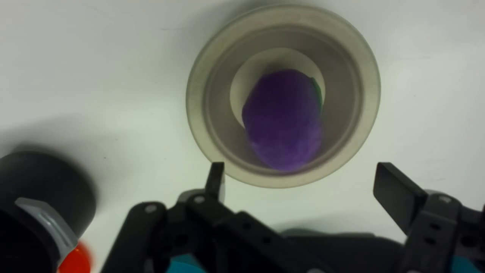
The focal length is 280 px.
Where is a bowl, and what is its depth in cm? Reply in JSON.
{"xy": [302, 29], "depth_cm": 20.8}
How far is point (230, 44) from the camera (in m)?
0.209
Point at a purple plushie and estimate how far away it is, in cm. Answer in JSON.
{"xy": [282, 108], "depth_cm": 20.5}
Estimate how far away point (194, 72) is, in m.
0.216
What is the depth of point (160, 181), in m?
0.305
